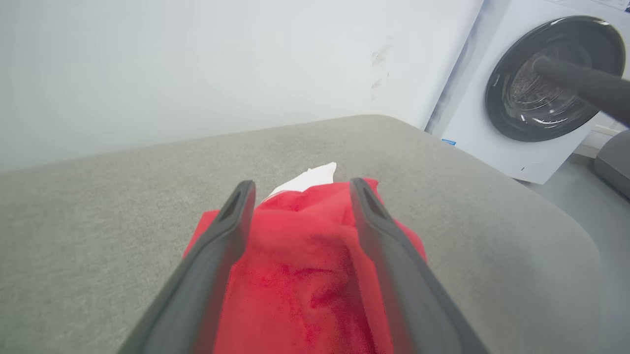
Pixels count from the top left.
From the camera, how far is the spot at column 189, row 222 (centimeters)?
23.1 cm.

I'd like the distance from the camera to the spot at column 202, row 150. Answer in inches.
13.8 in.

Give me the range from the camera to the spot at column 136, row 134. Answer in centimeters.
46.2 cm.

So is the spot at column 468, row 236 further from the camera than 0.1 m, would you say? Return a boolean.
True

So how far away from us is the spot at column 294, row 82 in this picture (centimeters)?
61.6 cm.

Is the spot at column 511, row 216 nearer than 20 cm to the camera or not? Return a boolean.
False

